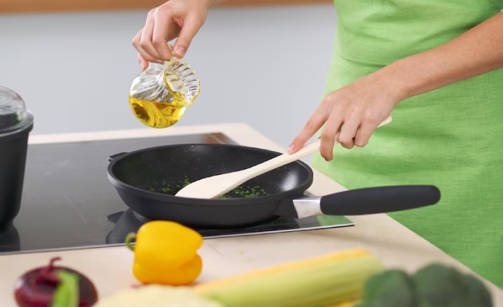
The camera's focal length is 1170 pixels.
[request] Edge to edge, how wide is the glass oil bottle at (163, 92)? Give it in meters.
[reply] 0.1
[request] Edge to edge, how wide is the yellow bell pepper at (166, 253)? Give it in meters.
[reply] 0.1
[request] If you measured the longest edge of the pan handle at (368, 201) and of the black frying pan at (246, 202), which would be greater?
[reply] black frying pan
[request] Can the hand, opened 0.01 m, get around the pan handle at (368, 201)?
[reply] no
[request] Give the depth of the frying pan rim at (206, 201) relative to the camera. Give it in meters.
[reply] 1.5
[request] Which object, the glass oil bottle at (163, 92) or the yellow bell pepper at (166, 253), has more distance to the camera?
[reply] glass oil bottle
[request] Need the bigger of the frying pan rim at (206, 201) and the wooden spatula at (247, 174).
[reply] wooden spatula
